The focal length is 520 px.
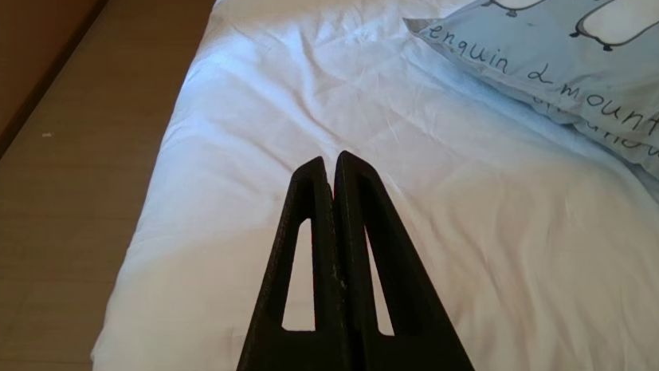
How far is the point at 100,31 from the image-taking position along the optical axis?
2.020 m

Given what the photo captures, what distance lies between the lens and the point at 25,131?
1542mm

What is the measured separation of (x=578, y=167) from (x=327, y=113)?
29.5cm

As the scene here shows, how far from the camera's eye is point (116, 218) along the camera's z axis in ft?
4.262

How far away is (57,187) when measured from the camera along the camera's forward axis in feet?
4.498

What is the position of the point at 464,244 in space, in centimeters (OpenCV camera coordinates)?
(12.9, 5.7, 50.9)

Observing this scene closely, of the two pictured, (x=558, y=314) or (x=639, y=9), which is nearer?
(x=558, y=314)

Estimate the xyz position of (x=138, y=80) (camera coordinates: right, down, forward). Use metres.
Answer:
(-0.681, -0.375, 1.771)

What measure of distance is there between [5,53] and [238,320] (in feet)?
4.836

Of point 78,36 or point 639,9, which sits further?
point 78,36

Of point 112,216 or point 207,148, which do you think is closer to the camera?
point 207,148

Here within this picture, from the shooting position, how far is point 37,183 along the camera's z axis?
54.44 inches

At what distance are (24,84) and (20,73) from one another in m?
0.042

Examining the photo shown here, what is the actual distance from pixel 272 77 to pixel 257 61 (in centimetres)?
5.4

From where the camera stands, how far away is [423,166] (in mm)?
589

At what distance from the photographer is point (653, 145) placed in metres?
0.532

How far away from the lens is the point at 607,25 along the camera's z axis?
57.9 cm

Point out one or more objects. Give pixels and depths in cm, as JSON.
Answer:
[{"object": "penguin pillow", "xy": [636, 53], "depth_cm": 55.0}]
